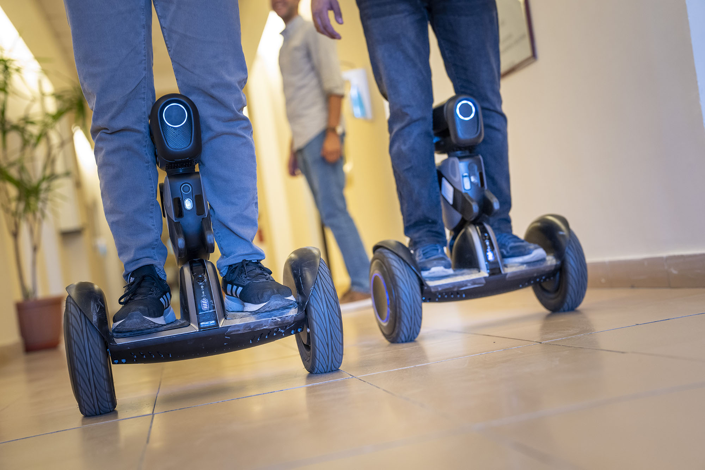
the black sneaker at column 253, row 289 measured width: 12 cm
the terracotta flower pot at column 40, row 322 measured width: 27 cm
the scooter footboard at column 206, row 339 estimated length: 44 cm
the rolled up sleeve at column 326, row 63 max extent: 32 cm
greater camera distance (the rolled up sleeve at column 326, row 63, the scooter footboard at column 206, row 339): the rolled up sleeve
